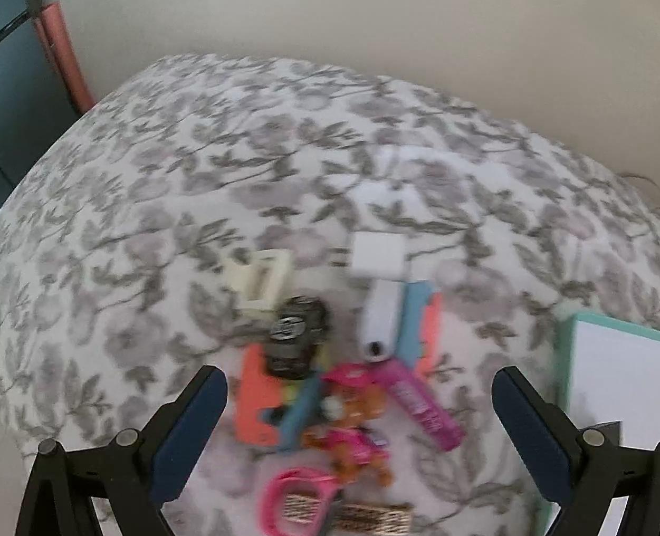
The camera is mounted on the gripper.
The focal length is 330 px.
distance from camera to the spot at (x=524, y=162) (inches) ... 12.7
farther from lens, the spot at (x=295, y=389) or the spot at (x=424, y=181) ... spot at (x=424, y=181)
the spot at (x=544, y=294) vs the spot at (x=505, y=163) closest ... spot at (x=544, y=294)
